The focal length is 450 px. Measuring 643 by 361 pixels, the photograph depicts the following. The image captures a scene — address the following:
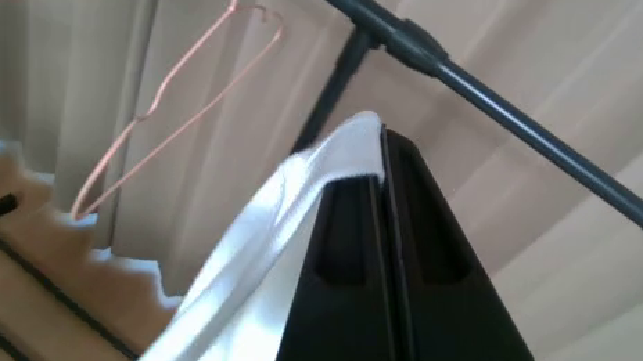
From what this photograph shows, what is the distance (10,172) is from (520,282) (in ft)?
5.04

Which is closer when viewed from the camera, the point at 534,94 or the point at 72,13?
the point at 534,94

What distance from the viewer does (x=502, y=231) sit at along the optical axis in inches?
31.11

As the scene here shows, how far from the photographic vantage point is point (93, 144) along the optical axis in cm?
124.4

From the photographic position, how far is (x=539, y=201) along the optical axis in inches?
28.45

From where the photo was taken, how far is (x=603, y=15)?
21.35 inches

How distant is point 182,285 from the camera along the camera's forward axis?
1402 millimetres

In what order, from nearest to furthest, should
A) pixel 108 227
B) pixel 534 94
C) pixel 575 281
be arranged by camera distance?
pixel 534 94 < pixel 575 281 < pixel 108 227

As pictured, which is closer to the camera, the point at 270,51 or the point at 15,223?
the point at 270,51

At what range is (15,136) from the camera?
4.876 ft

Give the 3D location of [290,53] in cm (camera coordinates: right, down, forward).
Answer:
(-5.6, -23.4, 82.0)

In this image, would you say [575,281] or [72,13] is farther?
[72,13]

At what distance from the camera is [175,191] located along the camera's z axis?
1.22m

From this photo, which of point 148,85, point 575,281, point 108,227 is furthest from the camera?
point 108,227

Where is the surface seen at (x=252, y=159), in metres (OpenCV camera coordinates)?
(-0.154, -0.048, 1.031)

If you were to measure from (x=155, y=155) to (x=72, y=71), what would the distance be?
10.86 inches

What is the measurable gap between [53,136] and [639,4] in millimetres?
1451

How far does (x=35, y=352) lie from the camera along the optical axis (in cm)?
120.2

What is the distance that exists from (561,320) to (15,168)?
5.319 ft

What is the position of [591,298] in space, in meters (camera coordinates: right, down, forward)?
(0.467, 0.204, 0.766)

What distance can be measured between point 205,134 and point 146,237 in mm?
506

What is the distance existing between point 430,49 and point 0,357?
4.318 feet

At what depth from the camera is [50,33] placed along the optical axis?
110.5 centimetres
